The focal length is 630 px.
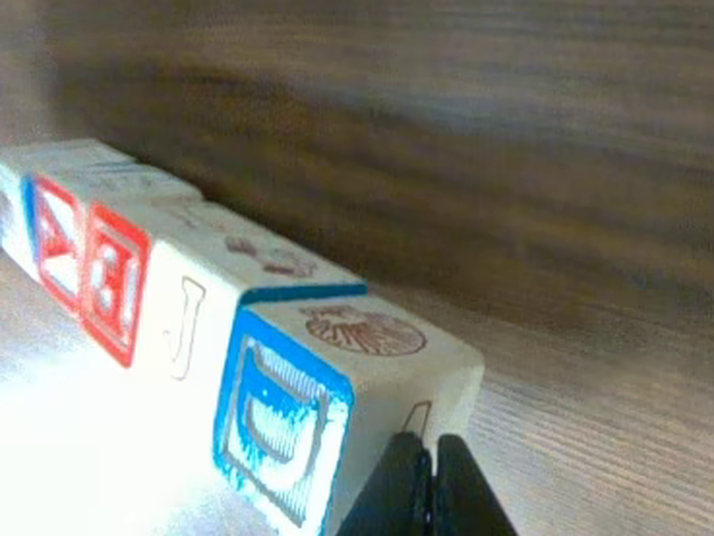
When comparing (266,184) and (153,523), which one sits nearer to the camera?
(266,184)

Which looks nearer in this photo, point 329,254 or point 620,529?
point 620,529

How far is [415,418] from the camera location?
9.9cm

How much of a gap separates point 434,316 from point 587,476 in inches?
1.66

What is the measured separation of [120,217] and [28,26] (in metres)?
0.124

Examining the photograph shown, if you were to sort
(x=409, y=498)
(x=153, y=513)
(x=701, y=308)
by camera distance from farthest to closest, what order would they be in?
(x=153, y=513), (x=701, y=308), (x=409, y=498)

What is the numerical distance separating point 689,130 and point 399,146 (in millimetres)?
55

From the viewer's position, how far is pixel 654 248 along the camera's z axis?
9.6 cm

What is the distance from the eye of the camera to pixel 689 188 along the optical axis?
0.090 metres

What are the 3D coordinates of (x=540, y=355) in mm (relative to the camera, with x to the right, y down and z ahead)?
(35, 16, 115)

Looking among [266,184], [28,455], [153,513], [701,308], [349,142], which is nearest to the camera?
[701,308]

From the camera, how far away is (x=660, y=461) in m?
0.104

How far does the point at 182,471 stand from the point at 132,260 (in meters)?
0.114

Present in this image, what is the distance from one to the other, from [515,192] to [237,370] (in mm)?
57

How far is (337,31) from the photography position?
0.128 metres

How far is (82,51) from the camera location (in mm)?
199

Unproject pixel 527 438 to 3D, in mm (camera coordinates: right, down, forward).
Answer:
(34, 33, 122)

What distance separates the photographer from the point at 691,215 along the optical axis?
0.090 metres

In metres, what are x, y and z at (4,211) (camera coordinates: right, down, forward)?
(-0.096, -0.016, 0.183)

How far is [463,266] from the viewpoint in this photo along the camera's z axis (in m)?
0.122

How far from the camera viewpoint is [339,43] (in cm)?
12.9

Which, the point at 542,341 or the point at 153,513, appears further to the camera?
the point at 153,513
